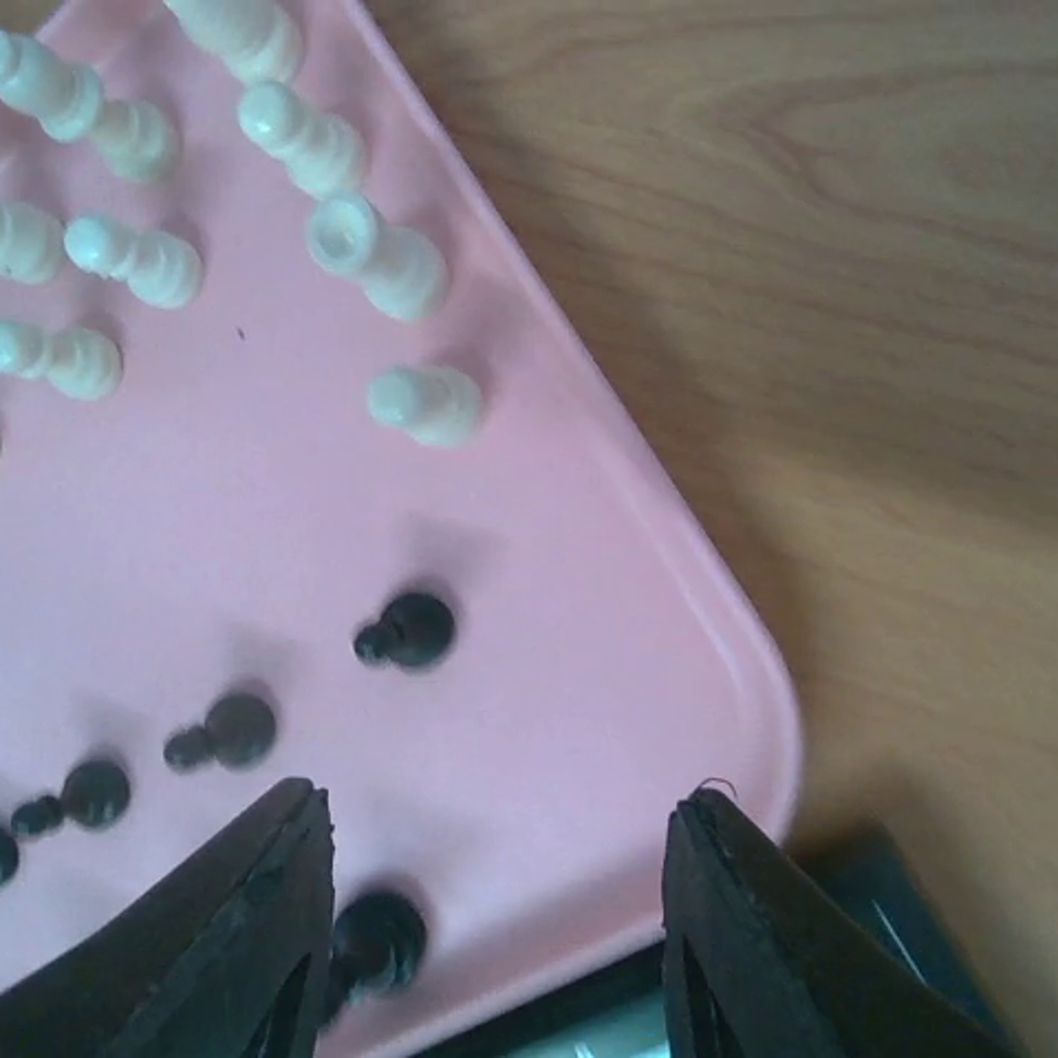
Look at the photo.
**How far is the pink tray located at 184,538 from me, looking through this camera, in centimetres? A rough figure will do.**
19cm

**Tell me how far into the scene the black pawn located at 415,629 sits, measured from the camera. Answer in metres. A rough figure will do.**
0.16m

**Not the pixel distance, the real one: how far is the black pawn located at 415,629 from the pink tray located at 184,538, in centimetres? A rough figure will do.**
6cm

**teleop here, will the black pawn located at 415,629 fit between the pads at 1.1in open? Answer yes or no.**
Yes

